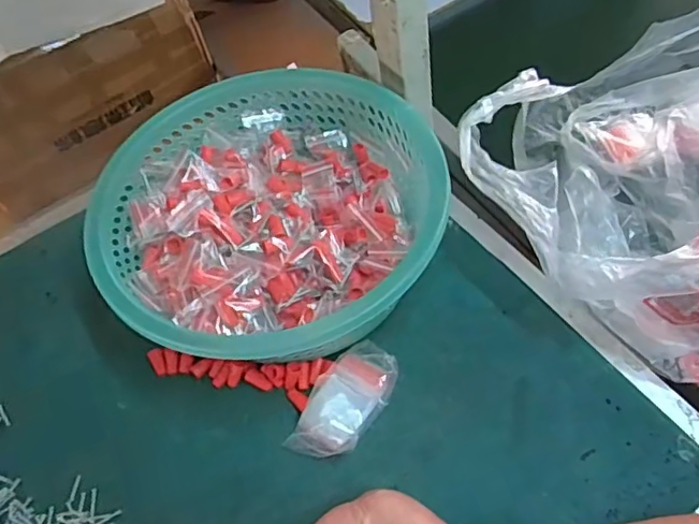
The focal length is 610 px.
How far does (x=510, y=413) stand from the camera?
1.528ft

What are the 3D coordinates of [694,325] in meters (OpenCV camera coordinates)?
(0.263, 0.049, 0.433)

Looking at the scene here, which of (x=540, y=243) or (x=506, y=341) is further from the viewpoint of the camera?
(x=506, y=341)

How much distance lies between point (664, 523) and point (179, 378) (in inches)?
15.10

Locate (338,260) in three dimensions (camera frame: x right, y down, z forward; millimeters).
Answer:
(-7, -1, 509)

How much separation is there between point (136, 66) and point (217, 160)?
1.109 m

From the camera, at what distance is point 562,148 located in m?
0.578

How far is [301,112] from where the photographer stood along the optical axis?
0.586 m

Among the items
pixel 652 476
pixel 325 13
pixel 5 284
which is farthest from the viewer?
pixel 325 13

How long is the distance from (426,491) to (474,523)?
0.041 metres

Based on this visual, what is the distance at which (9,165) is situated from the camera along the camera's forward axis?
1515 mm

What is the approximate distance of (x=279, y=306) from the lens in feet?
1.565

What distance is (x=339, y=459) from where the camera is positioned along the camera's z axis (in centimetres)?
46.6

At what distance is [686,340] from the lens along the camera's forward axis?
1.401ft

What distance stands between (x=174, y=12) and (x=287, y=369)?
1.268 metres

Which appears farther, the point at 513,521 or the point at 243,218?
the point at 243,218

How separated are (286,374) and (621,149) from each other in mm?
358

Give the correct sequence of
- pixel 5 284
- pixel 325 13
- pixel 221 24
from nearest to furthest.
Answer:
pixel 5 284
pixel 325 13
pixel 221 24

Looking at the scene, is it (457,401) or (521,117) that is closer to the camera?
(457,401)

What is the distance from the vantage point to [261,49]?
1.835m

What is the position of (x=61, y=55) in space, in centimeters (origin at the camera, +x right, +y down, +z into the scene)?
(-59.6, -43.5, 139.5)

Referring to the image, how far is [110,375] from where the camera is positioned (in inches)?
21.40
